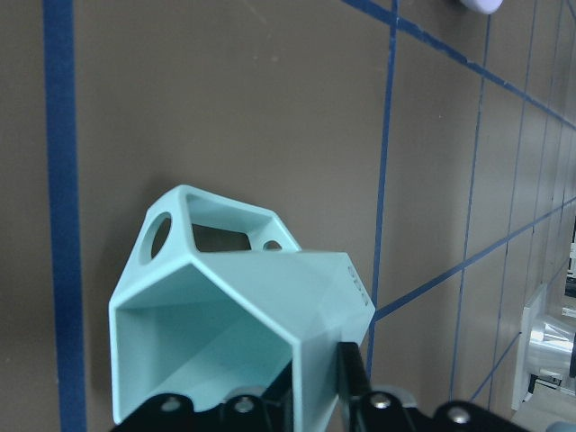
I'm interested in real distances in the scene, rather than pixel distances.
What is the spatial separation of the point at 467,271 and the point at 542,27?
490 mm

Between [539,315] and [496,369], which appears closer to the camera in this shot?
[496,369]

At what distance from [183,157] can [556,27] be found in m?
0.95

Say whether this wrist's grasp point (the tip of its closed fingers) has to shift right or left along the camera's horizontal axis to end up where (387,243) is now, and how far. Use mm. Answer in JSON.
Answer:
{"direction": "right", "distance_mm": 71}

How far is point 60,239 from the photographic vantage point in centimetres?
14.9

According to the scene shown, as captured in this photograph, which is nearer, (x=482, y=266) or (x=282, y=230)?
(x=282, y=230)

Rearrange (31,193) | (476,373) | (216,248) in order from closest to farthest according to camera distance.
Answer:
(31,193) < (216,248) < (476,373)

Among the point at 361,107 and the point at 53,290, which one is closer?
the point at 53,290

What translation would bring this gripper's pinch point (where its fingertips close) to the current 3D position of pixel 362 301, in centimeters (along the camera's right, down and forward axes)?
(2.2, -1.7, 4.2)

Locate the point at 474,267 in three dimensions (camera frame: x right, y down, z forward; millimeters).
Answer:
(258, 70, 584)

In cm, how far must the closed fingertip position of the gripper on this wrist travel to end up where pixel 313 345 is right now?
3.4

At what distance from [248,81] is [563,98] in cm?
111.5

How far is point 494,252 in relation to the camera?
0.66 metres

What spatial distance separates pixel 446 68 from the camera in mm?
413

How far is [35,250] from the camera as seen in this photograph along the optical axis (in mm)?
143

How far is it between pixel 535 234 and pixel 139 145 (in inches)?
39.07

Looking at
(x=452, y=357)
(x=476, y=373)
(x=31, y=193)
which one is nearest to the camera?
(x=31, y=193)

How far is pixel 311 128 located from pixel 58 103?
14.7cm

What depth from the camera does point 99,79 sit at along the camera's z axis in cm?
15.3

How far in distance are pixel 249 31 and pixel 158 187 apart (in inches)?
3.62

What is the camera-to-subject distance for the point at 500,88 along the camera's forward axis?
0.57 metres

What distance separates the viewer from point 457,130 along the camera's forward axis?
45.9 cm

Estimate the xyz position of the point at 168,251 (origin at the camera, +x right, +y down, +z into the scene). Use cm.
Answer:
(-4.1, 1.1, 14.0)

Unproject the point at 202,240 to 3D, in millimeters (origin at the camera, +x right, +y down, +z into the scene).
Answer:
(-42, 11, 200)

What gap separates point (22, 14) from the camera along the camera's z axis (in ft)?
0.43

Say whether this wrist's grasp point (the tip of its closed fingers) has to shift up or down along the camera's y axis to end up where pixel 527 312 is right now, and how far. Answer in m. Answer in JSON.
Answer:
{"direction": "down", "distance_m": 0.161}

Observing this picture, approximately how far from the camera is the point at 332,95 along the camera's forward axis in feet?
0.88
